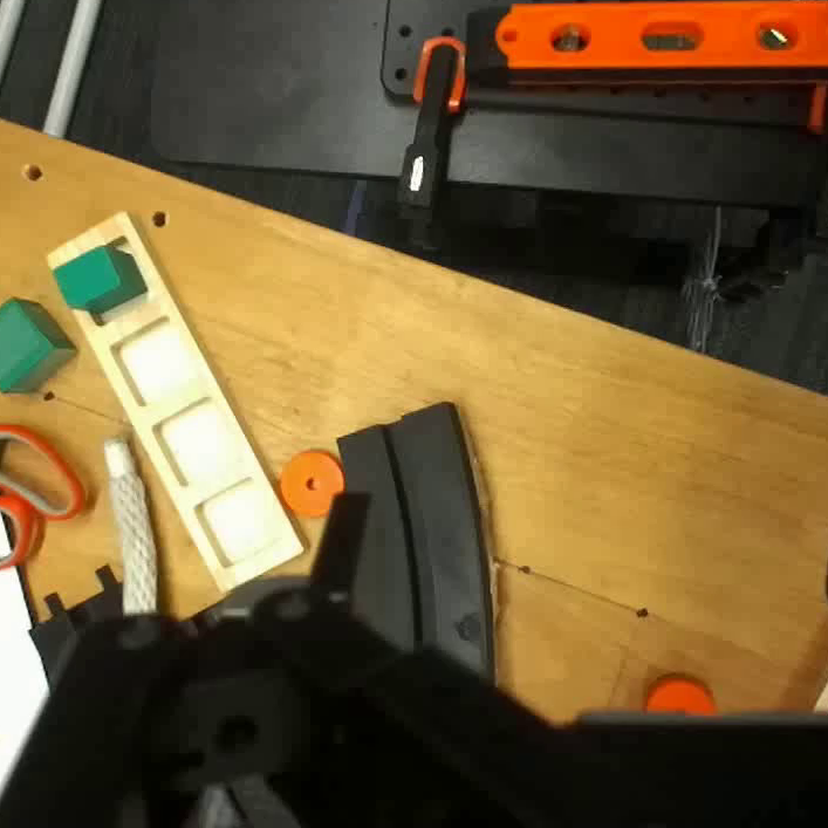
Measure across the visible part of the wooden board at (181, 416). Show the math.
True size ≈ 21.7 cm
Endpoints: (84, 233), (264, 572)
Apparent size = √((264 − 84)² + (572 − 233)²) = 384 px
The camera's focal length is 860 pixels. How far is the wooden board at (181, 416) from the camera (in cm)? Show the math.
Depth = focal length × true size / apparent size = 860 × 21.7 / 384 = 48.6 cm
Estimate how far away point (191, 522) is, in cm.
48.8
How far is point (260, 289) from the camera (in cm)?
48.8
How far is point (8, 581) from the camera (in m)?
0.502
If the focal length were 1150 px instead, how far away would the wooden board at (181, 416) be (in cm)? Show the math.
Depth = focal length × true size / apparent size = 1150 × 21.7 / 384 = 65.0 cm
